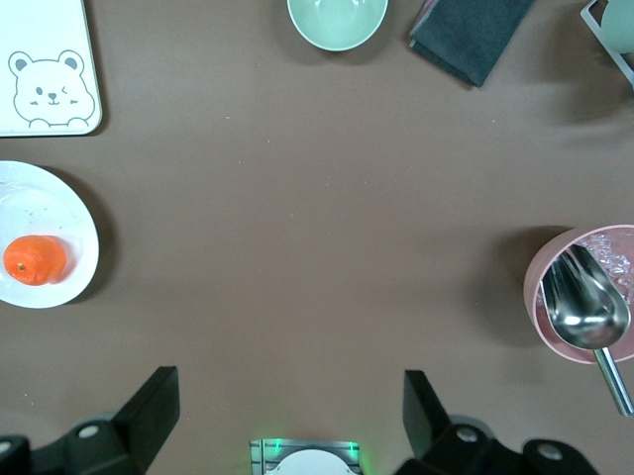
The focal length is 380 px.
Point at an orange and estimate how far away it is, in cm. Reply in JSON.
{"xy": [34, 259], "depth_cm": 54.5}
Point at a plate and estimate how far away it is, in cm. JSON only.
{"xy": [38, 203], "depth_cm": 57.7}
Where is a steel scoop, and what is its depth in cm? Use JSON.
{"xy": [588, 312], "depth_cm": 53.1}
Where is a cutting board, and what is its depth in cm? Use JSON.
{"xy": [50, 93], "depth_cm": 53.7}
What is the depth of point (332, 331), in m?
0.627
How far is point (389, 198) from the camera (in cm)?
56.8
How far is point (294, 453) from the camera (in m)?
0.671
